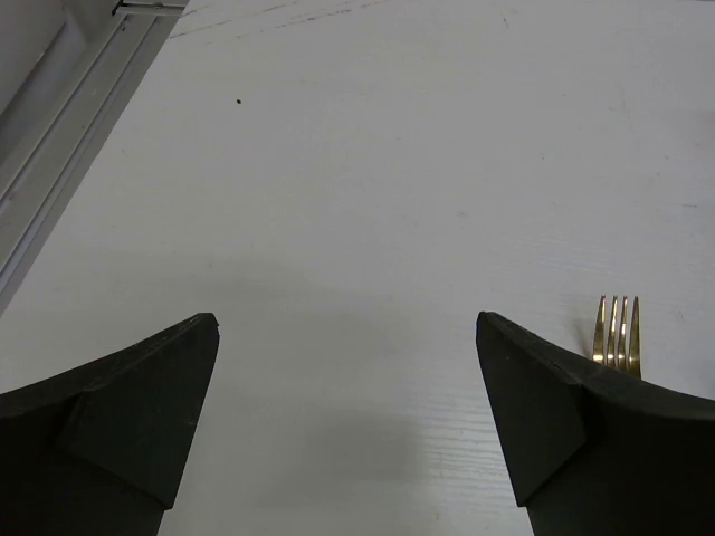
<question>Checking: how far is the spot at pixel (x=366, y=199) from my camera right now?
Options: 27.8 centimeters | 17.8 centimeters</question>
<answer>27.8 centimeters</answer>
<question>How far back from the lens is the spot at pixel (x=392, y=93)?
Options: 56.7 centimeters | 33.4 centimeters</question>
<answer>33.4 centimeters</answer>
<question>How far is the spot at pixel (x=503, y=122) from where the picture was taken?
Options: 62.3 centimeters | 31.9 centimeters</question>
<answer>31.9 centimeters</answer>
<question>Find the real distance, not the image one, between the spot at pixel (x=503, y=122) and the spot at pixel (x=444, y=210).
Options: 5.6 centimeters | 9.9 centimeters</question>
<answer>9.9 centimeters</answer>
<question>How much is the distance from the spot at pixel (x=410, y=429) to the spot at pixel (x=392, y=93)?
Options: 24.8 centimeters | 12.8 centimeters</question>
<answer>24.8 centimeters</answer>
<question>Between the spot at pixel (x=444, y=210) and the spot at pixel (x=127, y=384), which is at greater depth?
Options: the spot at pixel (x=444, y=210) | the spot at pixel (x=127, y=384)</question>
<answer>the spot at pixel (x=444, y=210)</answer>
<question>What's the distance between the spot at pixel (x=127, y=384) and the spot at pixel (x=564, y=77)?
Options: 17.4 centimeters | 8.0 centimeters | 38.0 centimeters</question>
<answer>38.0 centimeters</answer>
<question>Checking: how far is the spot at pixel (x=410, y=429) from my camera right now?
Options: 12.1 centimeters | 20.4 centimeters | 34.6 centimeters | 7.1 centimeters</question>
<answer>20.4 centimeters</answer>
